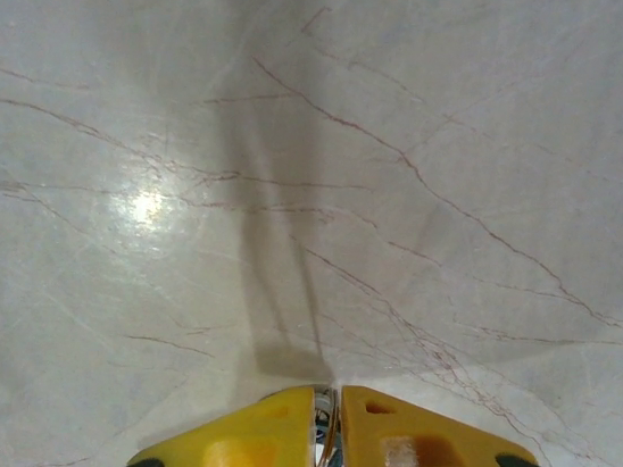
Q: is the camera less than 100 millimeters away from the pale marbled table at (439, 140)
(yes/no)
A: Yes
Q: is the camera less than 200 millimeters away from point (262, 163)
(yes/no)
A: Yes
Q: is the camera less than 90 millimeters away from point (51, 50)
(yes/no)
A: Yes
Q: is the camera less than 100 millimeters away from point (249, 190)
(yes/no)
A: Yes
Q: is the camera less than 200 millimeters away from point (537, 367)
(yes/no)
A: Yes
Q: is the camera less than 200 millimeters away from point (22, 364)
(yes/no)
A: Yes
